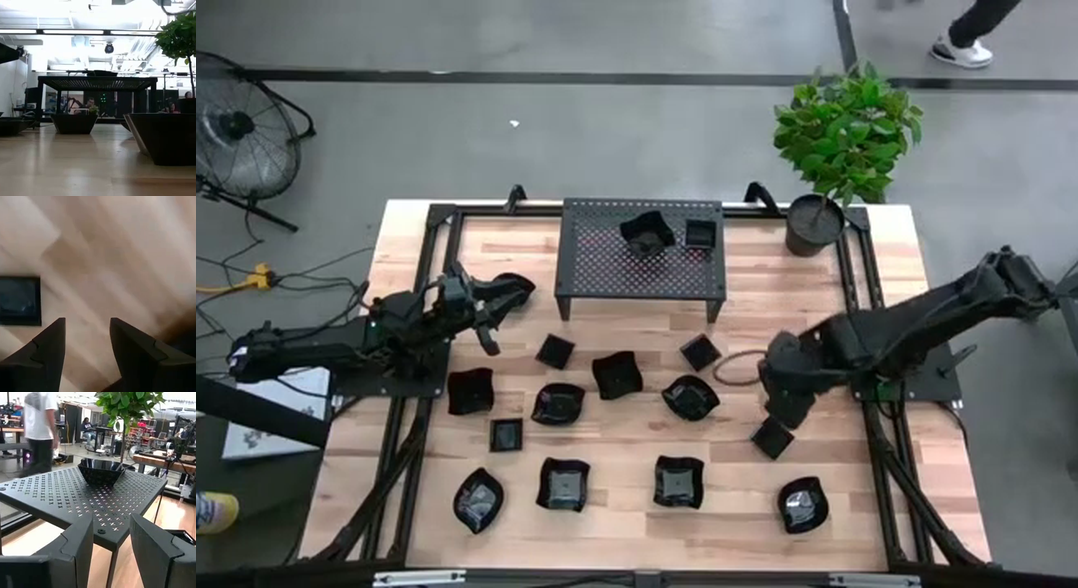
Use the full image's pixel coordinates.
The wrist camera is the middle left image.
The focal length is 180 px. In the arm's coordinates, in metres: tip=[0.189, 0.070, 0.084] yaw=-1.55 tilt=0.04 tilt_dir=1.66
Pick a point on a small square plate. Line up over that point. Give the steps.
Small square plate: pixel (13, 300)
Where the gripper would land: (86, 278)
Gap right in the picture ≈ -0.089 m
Gap up in the picture ≈ -0.028 m
Picture right, in the arm's axes = (cos(yaw), sin(yaw)) = (cos(-1.55), sin(-1.55)) = (0.021, -1.000)
Picture up, in the arm's axes = (-sin(yaw), cos(yaw)) = (1.000, 0.021)
Move = gap right × picture right + gap up × picture up = -0.089 × (0.021, -1.000) + (-0.028) × (1.000, 0.021) = (-0.030, 0.088) m
Goal = tip + move = (0.189, 0.070) + (-0.030, 0.088) = (0.159, 0.158) m
Distance to move = √((-0.030)² + 0.088²) = 0.093 m
Lined up to begin with (within 0.02 m)? 0.093 ≥ 0.02, so no
